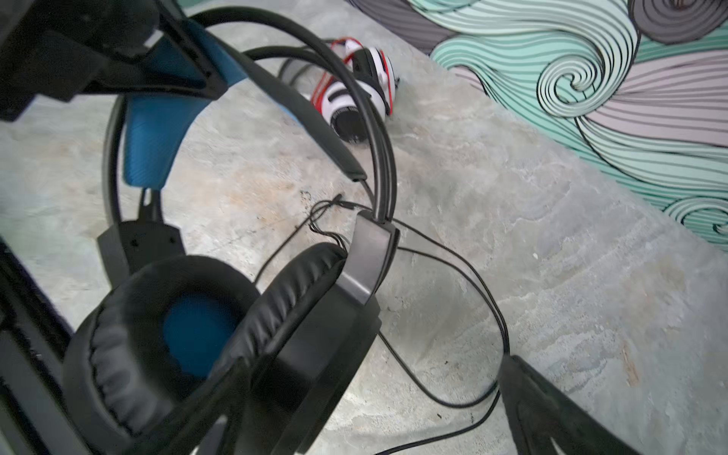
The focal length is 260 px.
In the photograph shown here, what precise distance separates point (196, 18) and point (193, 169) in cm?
29.8

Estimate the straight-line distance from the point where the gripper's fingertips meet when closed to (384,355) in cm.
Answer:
24.3

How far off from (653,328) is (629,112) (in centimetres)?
33.0

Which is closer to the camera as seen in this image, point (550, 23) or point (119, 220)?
point (119, 220)

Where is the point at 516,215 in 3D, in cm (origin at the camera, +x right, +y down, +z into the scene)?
(23.8, -1.4, 42.8)

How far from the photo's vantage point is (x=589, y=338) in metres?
0.358

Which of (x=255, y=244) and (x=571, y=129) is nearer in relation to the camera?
(x=255, y=244)

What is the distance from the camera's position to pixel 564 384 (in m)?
0.329

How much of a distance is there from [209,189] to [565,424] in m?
0.434

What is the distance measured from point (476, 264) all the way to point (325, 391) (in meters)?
0.326

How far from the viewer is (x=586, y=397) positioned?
32.6 cm

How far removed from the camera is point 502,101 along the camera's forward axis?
21.75 inches

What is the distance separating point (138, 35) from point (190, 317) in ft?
0.425

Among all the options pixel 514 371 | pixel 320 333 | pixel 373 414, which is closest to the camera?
pixel 514 371

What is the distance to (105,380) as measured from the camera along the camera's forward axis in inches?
4.18

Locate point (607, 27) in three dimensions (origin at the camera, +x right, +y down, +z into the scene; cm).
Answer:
(35.8, -28.4, 39.2)

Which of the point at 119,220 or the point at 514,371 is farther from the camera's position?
the point at 119,220

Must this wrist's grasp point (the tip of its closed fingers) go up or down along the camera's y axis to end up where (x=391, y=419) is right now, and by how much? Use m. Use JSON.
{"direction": "down", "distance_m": 0.157}

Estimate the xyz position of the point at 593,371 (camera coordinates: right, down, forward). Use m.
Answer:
(0.291, 0.184, 0.340)

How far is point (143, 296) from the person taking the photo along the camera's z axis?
12.9cm

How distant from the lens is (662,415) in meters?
0.328

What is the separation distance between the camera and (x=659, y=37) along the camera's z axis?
366mm

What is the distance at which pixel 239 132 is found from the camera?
42.2 centimetres

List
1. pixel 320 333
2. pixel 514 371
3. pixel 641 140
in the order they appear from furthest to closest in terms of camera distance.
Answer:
pixel 641 140 > pixel 320 333 > pixel 514 371

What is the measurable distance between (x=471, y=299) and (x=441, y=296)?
0.141ft

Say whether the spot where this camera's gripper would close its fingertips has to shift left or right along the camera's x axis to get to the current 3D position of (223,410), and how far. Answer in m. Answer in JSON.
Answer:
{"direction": "left", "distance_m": 0.045}

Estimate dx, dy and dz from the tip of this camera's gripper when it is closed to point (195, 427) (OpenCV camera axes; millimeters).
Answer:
(-46, -1, -27)
